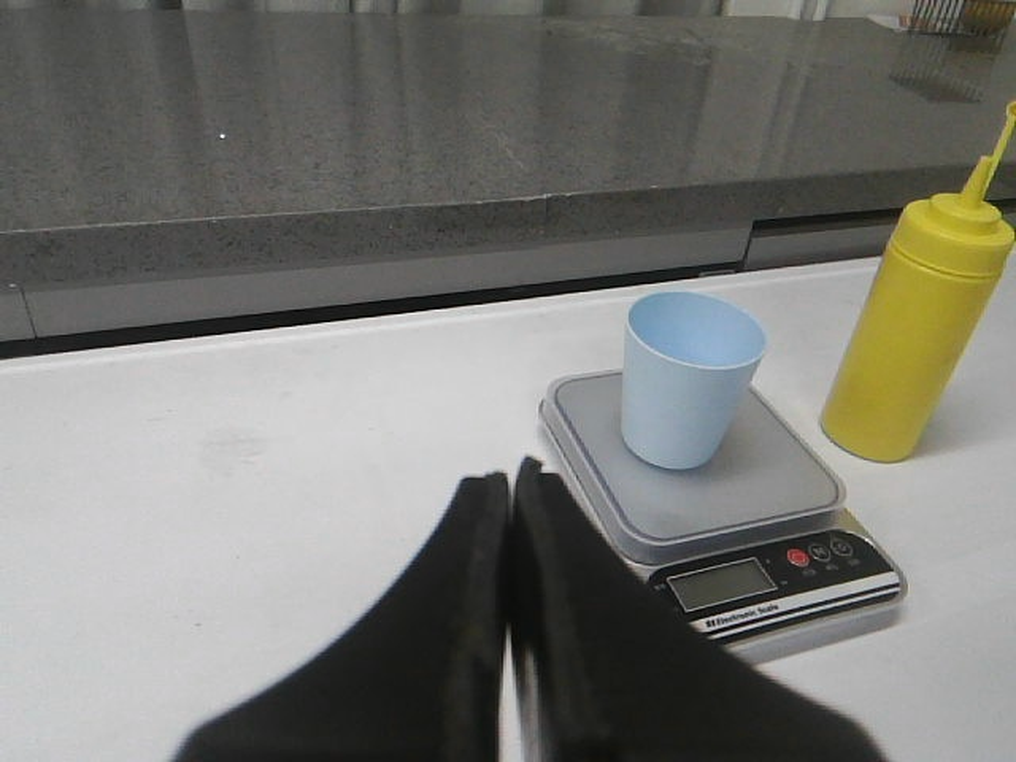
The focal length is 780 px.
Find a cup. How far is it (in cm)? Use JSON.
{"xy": [692, 345], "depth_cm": 45.4}
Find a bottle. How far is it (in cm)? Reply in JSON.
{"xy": [950, 242], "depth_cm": 43.3}
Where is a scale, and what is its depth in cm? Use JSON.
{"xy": [750, 543], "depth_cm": 42.7}
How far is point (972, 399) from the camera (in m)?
0.592
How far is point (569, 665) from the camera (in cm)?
6.8
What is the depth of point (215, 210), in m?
0.536
